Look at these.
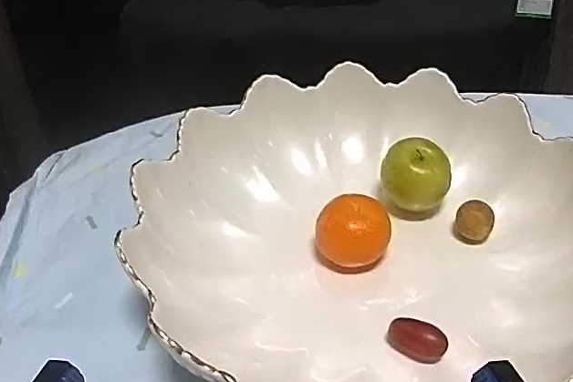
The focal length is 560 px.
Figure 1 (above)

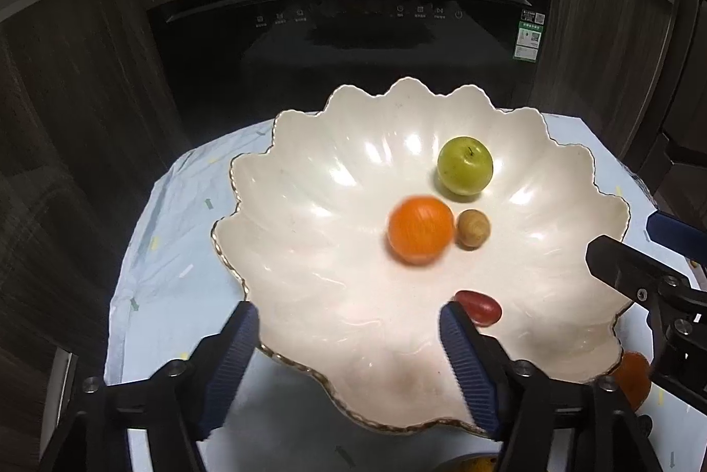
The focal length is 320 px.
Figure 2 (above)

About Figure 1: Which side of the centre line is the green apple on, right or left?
right
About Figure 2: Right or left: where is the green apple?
right
